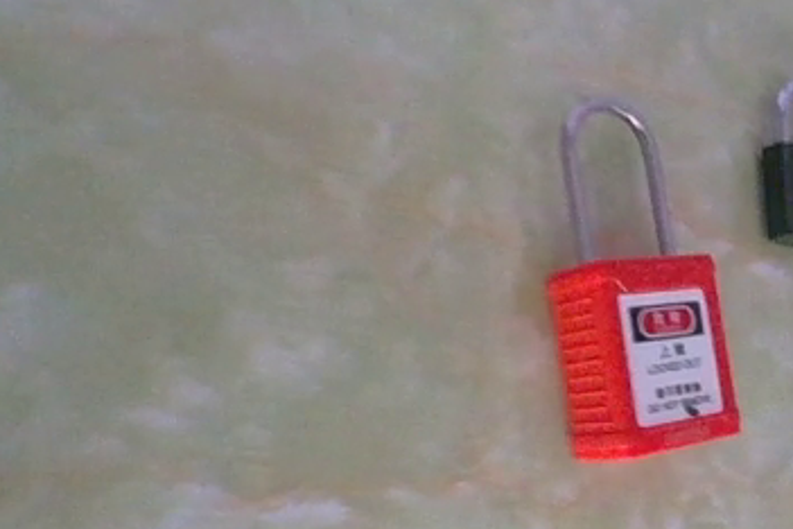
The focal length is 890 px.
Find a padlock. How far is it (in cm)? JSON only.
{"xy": [635, 319], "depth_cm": 20.3}
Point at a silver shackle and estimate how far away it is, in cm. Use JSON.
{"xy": [579, 209], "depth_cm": 22.1}
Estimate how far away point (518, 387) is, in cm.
20.7
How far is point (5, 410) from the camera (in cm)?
14.9
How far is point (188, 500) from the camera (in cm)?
16.3
